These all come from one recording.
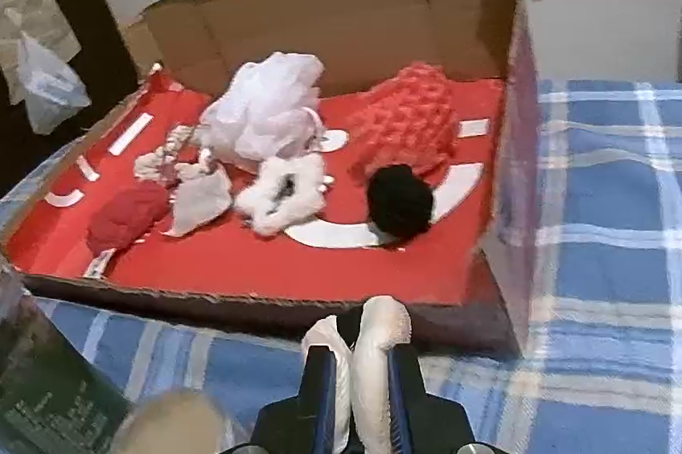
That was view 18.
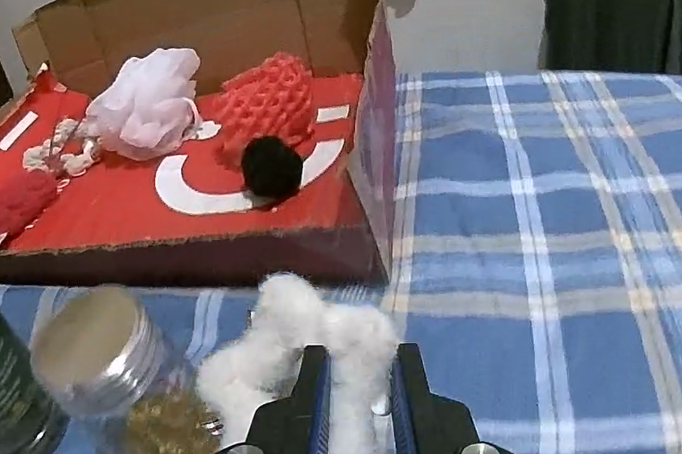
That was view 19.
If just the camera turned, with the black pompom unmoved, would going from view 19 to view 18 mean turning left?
yes

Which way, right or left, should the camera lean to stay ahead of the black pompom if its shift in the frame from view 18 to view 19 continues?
left

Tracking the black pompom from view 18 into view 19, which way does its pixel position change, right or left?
left

